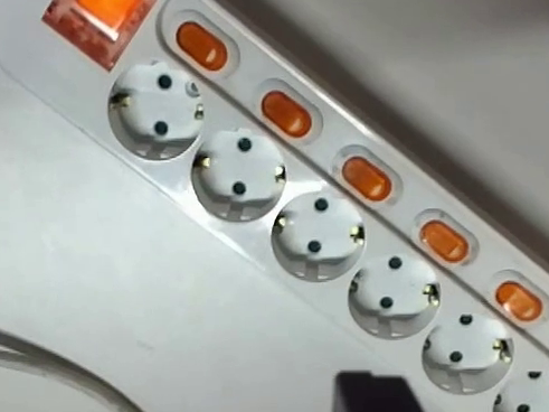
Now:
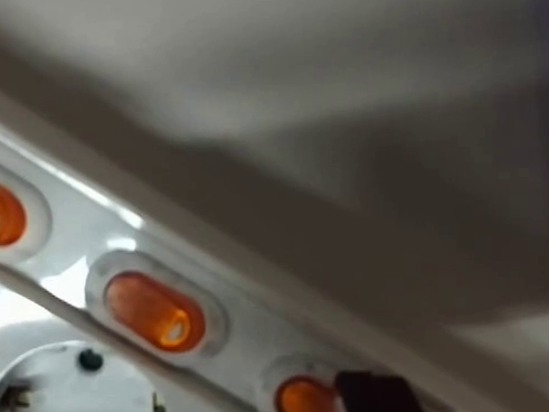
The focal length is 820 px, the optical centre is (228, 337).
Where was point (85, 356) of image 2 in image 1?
[319, 202]
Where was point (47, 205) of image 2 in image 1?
[322, 118]
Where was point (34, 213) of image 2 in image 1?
[315, 122]
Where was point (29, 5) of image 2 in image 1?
[314, 10]
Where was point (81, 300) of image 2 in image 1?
[330, 169]
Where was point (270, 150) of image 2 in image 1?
[431, 100]
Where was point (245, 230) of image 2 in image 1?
[410, 143]
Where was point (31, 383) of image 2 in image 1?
[288, 214]
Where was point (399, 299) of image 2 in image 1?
[491, 191]
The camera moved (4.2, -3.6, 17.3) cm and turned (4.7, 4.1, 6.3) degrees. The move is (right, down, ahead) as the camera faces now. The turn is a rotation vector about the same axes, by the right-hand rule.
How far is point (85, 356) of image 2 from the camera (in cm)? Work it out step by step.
In image 1: (319, 202)
Lens distortion: small
With the camera's turn undone = (319, 202) rotated by (-4.7, -4.1, -6.3) degrees = (248, 265)
Shift in x = 248 − 85 = 163 px
Pixels from centre = 248 − 228 = 20 px
Depth = (focal length × move right − pixels from centre × move ahead) ÷ shift = (820 × 4.2 − 20 × 17.3) ÷ 163 = (3444 − 346) ÷ 163 = 3098 ÷ 163 = 19.0 cm
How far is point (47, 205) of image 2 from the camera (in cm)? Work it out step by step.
In image 1: (322, 118)
Lens distortion: small
With the camera's turn undone = (322, 118) rotated by (-4.7, -4.1, -6.3) degrees = (241, 184)
Shift in x = 241 − 47 = 194 px
Pixels from centre = 241 − 228 = 13 px
Depth = (focal length × move right − pixels from centre × move ahead) ÷ shift = (820 × 4.2 − 13 × 17.3) ÷ 194 = (3444 − 224.9) ÷ 194 = 3219.1 ÷ 194 = 16.6 cm
